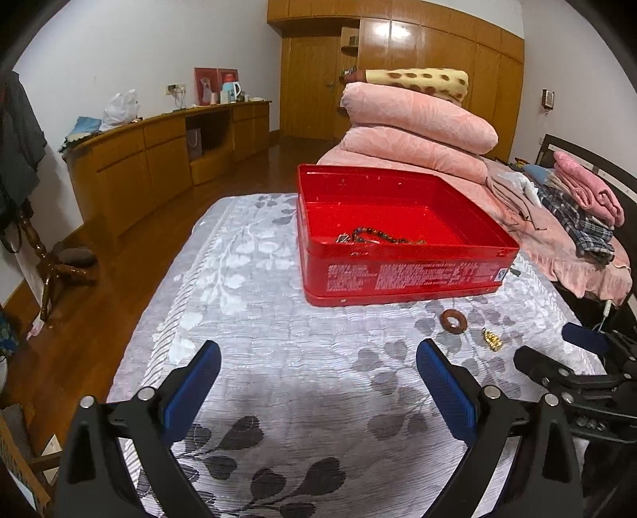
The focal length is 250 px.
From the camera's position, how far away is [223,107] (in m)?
1.59

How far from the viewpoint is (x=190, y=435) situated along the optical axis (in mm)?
121

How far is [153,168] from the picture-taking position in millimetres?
1184

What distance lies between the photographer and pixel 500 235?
0.25 metres

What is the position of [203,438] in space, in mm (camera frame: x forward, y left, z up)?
(122, 77, -111)

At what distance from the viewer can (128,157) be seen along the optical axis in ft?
3.17

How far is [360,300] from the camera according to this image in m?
0.22

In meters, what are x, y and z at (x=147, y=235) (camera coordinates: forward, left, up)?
(1.183, 1.020, 0.214)

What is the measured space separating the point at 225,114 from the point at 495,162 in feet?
8.07

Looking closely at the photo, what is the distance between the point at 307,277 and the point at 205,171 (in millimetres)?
1862

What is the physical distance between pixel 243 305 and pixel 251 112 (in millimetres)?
2493

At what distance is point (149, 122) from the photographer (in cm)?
100.6

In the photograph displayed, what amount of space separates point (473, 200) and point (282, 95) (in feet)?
12.31

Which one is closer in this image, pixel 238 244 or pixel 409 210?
pixel 238 244

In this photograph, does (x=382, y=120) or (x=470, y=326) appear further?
(x=382, y=120)

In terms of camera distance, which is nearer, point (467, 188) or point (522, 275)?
point (522, 275)

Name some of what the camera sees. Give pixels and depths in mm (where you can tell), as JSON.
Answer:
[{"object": "coat stand", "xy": [32, 235]}, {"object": "wooden cabinet", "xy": [159, 159], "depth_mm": 1210}, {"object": "brown ring", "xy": [453, 319]}, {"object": "cloth-covered table", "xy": [254, 318], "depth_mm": 208}, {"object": "small gold pendant", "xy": [492, 340], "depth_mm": 192}, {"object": "red tin box", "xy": [401, 275], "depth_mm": 208}]

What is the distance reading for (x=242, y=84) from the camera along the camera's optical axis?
7.466 feet
